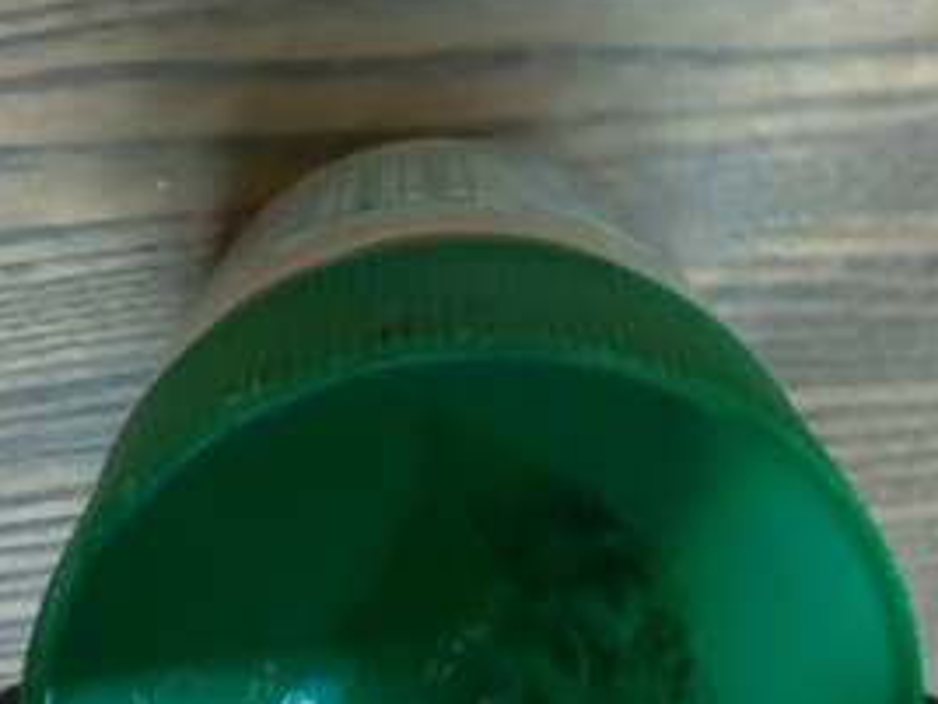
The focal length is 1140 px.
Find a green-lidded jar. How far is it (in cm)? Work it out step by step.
Location: (474, 663)
Opposite edges: (68, 555), (887, 555)
Size in the image = 887 - 68 = 819 px
Actual size ≈ 5.5 cm
Distance from the camera = focal length · actual size / size in the image = 1140 · 5.5 / 819 = 7.7 cm
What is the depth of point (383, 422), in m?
0.074
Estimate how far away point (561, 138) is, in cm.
15.3
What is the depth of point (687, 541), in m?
0.078
